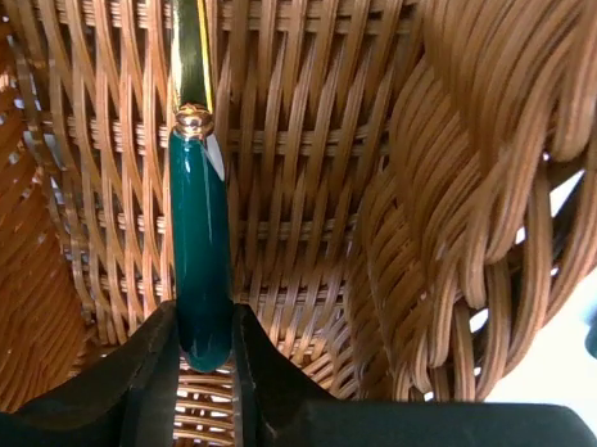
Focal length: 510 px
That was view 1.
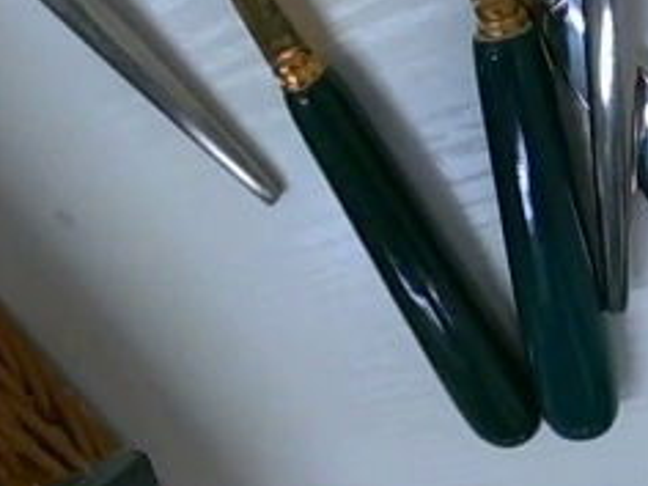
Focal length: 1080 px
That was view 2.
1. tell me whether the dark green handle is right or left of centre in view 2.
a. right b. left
a.
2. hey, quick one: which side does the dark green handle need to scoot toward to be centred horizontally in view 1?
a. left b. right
b.
